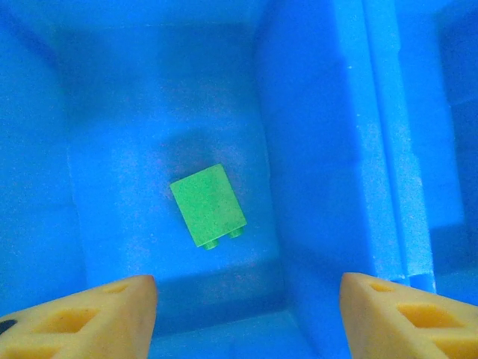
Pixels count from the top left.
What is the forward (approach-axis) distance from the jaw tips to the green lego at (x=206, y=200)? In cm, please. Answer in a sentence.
The along-axis distance from the fingertips to the green lego at (x=206, y=200) works out to 7.6 cm.
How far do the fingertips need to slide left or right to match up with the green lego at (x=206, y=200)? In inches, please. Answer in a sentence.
Measured left/right from the fingertips, the green lego at (x=206, y=200) sits 0.9 in to the left.
